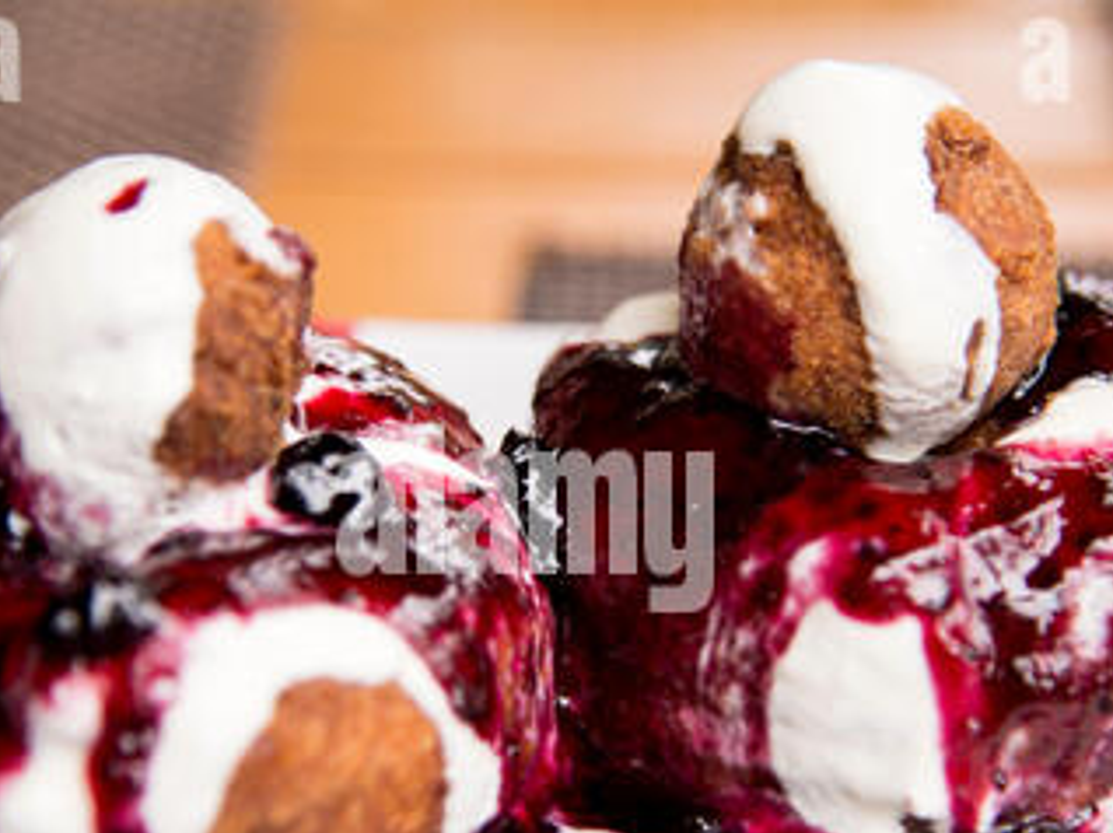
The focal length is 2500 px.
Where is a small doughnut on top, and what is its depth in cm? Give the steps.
Position in the image: (866, 260)
Edges: (757, 96), (974, 418)
Span in the image = sqrt((974 - 757)**2 + (418 - 96)**2) = 388 px
Physical span ~ 3.6 cm
Distance from the camera = focal length * physical span / span in the image = 2500 * 3.6 / 388 = 23.2 cm
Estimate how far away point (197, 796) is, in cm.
21.5
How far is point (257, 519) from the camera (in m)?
0.22
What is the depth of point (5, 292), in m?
0.22
